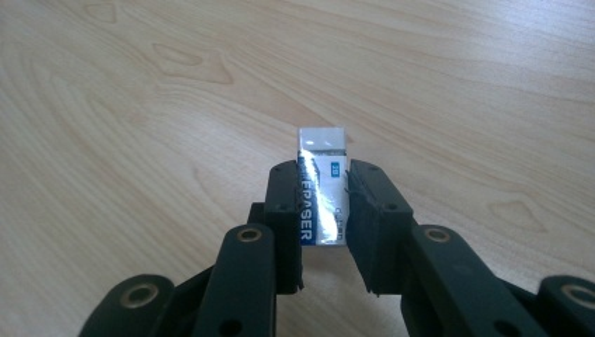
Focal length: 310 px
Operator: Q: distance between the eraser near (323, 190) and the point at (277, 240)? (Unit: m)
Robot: about 0.024m
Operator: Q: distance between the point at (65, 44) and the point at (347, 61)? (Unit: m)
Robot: about 0.175m
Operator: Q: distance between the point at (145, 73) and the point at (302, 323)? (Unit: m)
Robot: about 0.154m
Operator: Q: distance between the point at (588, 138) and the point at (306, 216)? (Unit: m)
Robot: about 0.134m
